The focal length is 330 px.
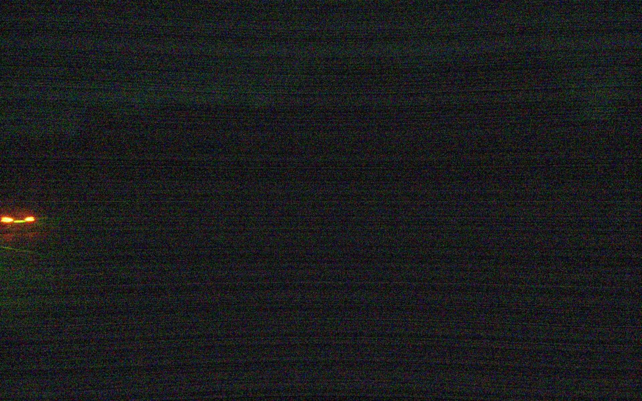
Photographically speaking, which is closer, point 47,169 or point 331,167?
point 331,167

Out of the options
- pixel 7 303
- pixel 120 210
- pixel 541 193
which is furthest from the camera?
pixel 120 210

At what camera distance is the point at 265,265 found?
29.0ft

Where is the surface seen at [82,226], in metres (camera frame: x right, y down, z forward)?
(-19.78, 1.56, 27.16)

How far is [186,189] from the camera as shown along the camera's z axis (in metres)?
28.4

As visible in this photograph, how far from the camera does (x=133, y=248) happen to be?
1282 centimetres

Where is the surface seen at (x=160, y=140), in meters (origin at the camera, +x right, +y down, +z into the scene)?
(-17.31, -6.79, 35.26)

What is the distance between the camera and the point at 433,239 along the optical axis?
1249cm

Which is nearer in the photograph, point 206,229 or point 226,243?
point 226,243

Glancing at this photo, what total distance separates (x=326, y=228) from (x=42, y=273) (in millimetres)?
10016

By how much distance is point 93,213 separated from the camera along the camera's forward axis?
30.7m

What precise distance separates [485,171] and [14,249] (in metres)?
21.3

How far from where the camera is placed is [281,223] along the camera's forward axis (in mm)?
19881

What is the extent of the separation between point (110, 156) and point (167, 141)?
10625mm

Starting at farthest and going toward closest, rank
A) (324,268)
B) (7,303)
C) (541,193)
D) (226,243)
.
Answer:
(541,193) > (226,243) > (324,268) > (7,303)

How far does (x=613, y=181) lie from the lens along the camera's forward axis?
48.1ft

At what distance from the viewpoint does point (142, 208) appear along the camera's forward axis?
3075 centimetres

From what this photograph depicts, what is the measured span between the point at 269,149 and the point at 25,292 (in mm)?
23259

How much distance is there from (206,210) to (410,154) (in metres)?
15.3

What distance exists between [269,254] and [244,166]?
1655 centimetres

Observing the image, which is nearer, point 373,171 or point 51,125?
point 373,171

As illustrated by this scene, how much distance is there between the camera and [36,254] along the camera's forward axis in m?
11.3

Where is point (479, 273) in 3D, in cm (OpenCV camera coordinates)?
(379, 154, 784)
